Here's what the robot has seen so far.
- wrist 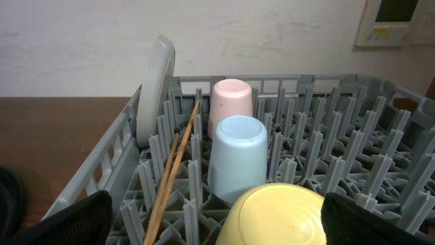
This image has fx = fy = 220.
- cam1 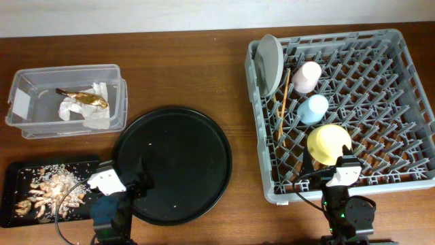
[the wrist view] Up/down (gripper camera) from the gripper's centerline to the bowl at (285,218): Down.
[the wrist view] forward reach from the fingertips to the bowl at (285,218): 5.2 cm.
